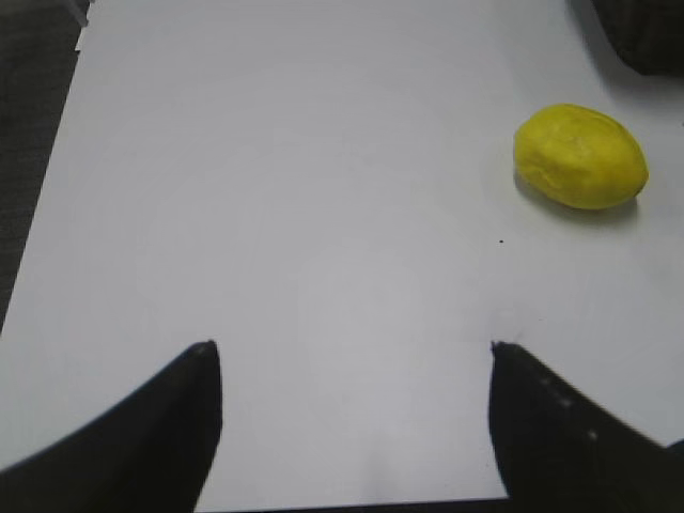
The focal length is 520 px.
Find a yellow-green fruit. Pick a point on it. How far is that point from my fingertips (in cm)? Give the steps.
Where the fingertips would meet: at (355, 383), depth ≈ 12.0 cm
Yellow-green fruit: at (579, 157), depth ≈ 33.3 cm
Forward = object depth - fingertip depth = 33.3 - 12.0 = 21.3 cm
Right of the fingertips ≈ 14.6 cm
Down from the fingertips ≈ -8.5 cm
Distance = √(forward² + right² + down²) = √(21.3² + 14.6² + (-8.5)²) = 27.2 cm
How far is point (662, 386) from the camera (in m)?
0.314
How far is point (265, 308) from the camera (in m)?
0.362
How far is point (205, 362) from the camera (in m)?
0.107
